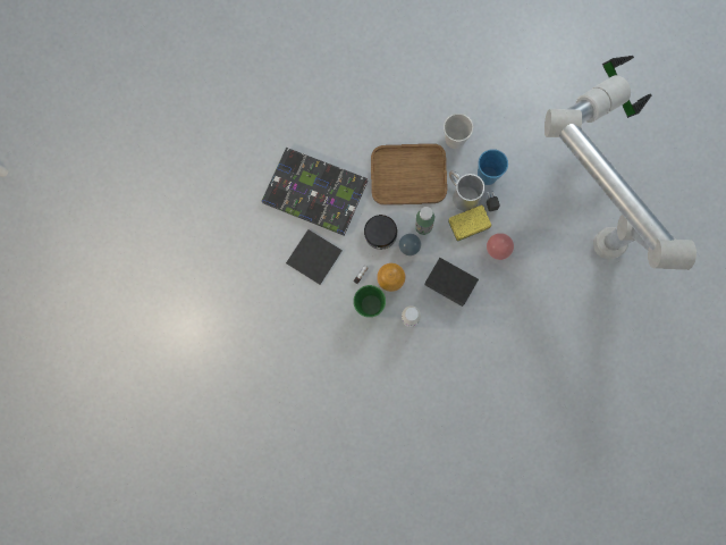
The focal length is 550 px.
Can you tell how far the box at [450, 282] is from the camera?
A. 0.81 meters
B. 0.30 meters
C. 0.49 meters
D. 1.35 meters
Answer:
D
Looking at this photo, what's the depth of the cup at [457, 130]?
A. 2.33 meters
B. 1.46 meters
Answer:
B
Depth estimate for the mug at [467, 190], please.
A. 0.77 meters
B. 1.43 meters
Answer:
B
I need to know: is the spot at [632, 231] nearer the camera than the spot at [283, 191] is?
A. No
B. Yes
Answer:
B
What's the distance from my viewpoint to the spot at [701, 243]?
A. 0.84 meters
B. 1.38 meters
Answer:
B
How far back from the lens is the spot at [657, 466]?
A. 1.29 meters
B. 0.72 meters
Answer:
A
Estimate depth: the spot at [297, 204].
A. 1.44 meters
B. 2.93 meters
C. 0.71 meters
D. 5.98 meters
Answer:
A
